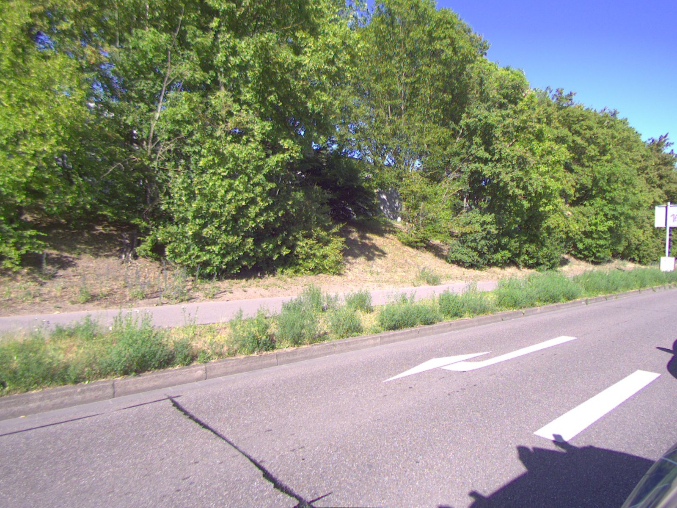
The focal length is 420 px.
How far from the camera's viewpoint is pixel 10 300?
7.50m

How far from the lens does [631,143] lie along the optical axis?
30043 millimetres

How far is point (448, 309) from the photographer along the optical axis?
8646mm

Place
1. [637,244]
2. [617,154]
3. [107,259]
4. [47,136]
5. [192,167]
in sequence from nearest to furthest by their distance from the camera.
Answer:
[47,136], [107,259], [192,167], [617,154], [637,244]

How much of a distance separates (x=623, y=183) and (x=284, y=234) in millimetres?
23781

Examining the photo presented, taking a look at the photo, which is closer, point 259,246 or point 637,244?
point 259,246

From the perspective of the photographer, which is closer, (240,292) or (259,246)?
(240,292)

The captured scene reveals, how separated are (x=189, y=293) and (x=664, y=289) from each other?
19.2 metres

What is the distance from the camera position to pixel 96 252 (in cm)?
1011

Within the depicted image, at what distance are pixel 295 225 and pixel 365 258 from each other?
398cm

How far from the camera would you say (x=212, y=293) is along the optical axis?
962 centimetres

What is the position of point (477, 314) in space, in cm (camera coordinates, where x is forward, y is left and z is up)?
(925, -305, -127)

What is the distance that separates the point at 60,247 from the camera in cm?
982

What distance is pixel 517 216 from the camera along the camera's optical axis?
59.8 ft

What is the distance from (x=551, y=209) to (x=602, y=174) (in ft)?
25.6

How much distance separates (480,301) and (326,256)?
553cm

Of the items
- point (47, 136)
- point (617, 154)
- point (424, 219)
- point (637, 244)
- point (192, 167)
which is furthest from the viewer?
point (637, 244)

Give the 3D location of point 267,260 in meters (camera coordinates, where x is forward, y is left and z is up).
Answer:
(12.15, 2.05, -0.19)

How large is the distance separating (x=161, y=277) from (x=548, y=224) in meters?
18.7

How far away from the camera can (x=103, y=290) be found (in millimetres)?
8630

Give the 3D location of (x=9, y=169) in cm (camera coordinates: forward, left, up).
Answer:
(790, 623, 154)

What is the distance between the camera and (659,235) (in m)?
34.8
